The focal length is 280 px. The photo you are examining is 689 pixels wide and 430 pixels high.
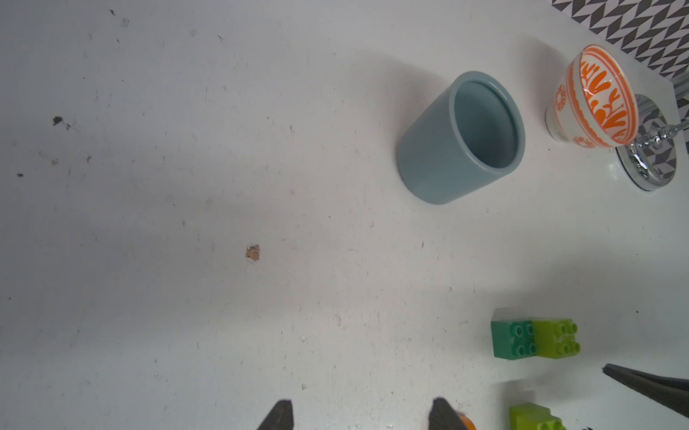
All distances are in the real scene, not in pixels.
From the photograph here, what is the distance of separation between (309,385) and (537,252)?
28.3 cm

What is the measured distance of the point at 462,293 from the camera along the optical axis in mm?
259

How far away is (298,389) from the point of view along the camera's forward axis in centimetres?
18.5

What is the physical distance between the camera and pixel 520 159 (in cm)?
21.9

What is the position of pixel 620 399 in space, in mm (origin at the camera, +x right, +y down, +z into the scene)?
(331, 207, 309)

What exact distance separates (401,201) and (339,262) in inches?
3.28

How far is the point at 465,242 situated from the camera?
276 mm

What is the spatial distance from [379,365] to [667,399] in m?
0.197

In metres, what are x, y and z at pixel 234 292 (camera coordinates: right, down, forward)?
(-0.074, 0.051, 0.187)

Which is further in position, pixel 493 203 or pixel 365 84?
pixel 493 203

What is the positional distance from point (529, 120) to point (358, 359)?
350 mm

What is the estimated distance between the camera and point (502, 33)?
39.2 centimetres

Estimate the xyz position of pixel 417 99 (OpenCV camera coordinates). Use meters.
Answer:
(0.075, -0.108, 0.300)

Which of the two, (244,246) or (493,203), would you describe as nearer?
(244,246)

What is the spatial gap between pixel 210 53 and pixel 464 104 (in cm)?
20.1

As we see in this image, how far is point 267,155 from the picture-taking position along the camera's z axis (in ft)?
0.729

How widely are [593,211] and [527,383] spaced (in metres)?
0.250

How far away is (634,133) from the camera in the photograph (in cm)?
34.7

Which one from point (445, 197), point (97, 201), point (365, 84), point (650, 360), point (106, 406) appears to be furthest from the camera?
point (650, 360)

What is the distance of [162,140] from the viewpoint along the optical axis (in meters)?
0.196

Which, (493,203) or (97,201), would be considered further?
(493,203)

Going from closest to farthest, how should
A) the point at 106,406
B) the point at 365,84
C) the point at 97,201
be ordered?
the point at 106,406
the point at 97,201
the point at 365,84

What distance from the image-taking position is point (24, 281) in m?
0.151
